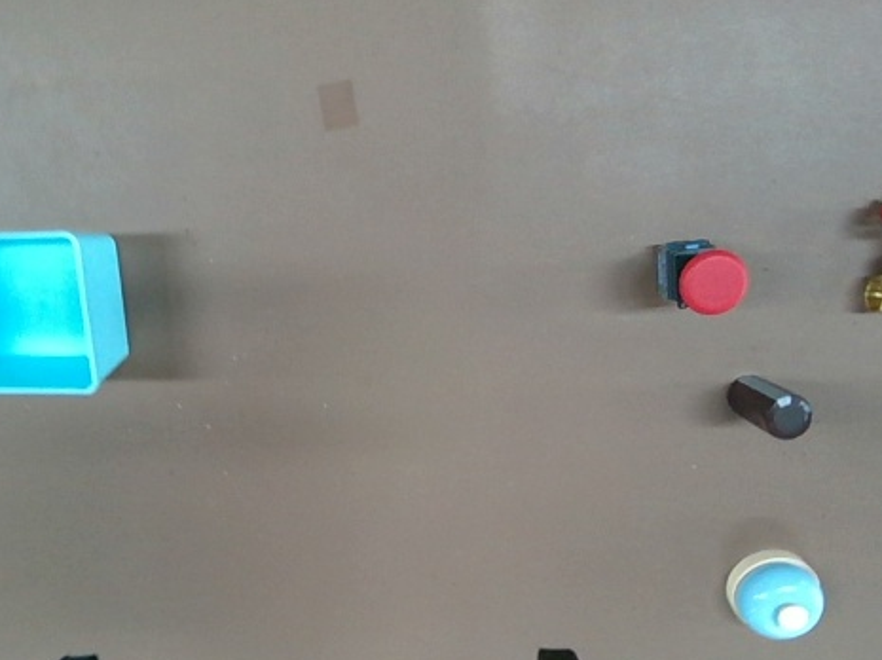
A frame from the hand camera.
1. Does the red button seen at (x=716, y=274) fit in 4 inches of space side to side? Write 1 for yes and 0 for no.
1
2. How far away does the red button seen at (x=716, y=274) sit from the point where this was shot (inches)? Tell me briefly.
Measured from the camera, the red button seen at (x=716, y=274) is 16.9 inches away.
